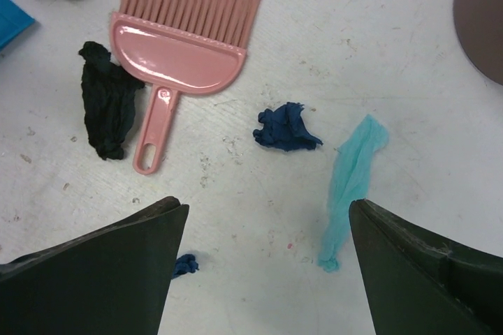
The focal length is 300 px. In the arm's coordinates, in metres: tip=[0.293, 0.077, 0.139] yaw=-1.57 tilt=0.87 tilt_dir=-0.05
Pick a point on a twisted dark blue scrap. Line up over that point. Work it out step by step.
Twisted dark blue scrap: at (283, 134)
Where the gripper would land: (259, 186)
Gap right in the image ≈ 0.022 m
Gap up in the image ≈ 0.047 m
Image right, in the arm's axes = (cos(yaw), sin(yaw)) = (cos(-1.57), sin(-1.57)) = (0.001, -1.000)
Image up, in the arm's axes = (-sin(yaw), cos(yaw)) = (1.000, 0.001)
Move = gap right · image right + gap up · image up = 0.022 · (0.001, -1.000) + 0.047 · (1.000, 0.001) = (0.047, -0.022) m
Target = tip + move = (0.293, 0.077) + (0.047, -0.022) = (0.340, 0.055) m
Length of the move = √(0.047² + (-0.022)²) = 0.052 m
Lined up already (within 0.02 m)? 0.052 ≥ 0.02, so no
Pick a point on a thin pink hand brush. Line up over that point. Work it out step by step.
Thin pink hand brush: at (179, 38)
Where the gripper would land: (259, 186)
Gap right in the image ≈ -0.073 m
Gap up in the image ≈ 0.134 m
Image right, in the arm's axes = (cos(yaw), sin(yaw)) = (cos(-1.57), sin(-1.57)) = (0.001, -1.000)
Image up, in the arm's axes = (-sin(yaw), cos(yaw)) = (1.000, 0.001)
Move = gap right · image right + gap up · image up = -0.073 · (0.001, -1.000) + 0.134 · (1.000, 0.001) = (0.134, 0.073) m
Target = tip + move = (0.293, 0.077) + (0.134, 0.073) = (0.427, 0.150) m
Length of the move = √(0.134² + 0.073²) = 0.153 m
Lined up already (within 0.02 m)? 0.153 ≥ 0.02, so no
